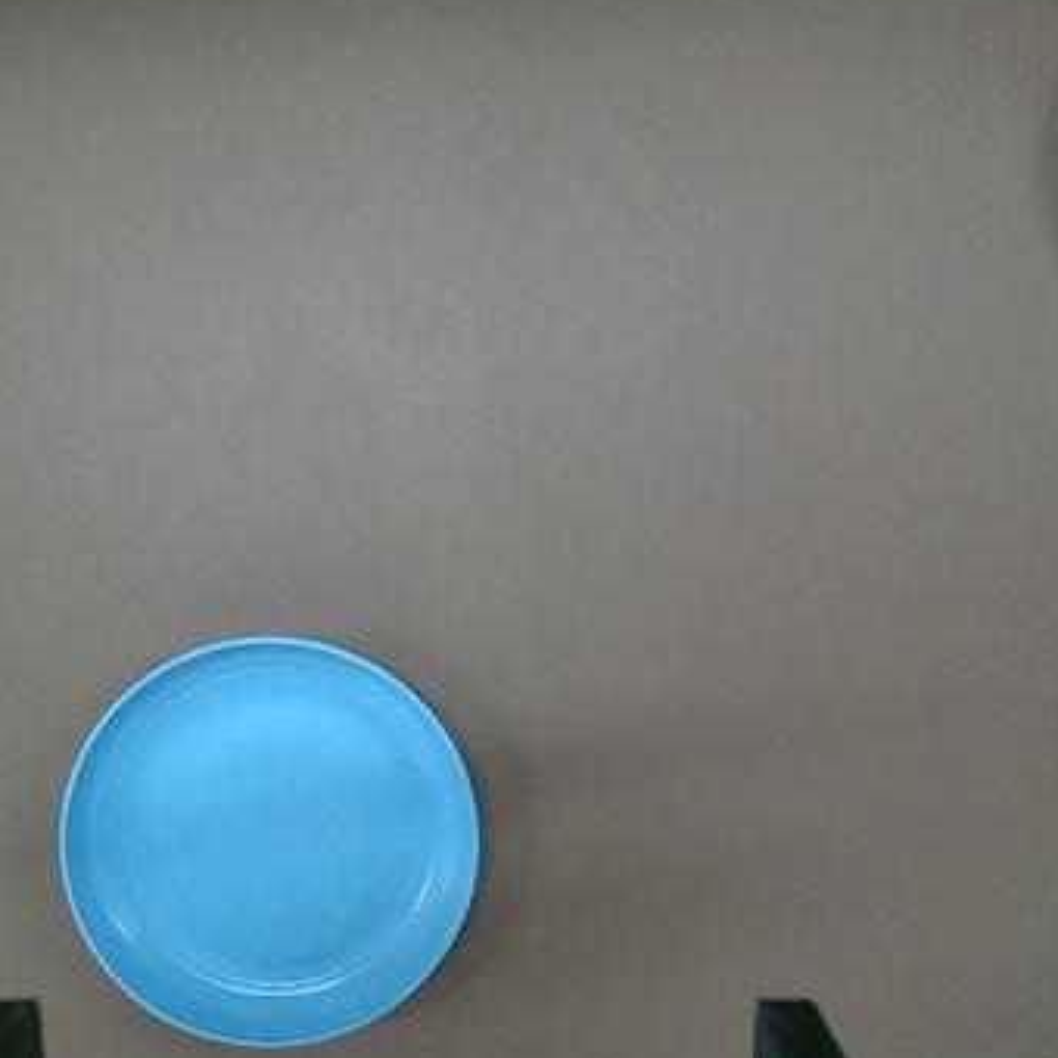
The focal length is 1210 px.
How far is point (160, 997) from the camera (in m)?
0.583
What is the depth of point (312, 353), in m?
0.586
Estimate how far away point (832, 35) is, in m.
0.590
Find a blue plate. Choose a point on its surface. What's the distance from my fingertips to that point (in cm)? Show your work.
Where the fingertips would meet: at (403, 1023), depth ≈ 16.4 cm
Blue plate: at (272, 804), depth ≈ 59.0 cm
Forward = object depth − fingertip depth = 59.0 − 16.4 = 42.6 cm
Right of the fingertips ≈ -9.1 cm
Down from the fingertips ≈ 5.4 cm
Distance = √(forward² + right² + down²) = √(42.6² + (-9.1)² + 5.4²) = 43.9 cm
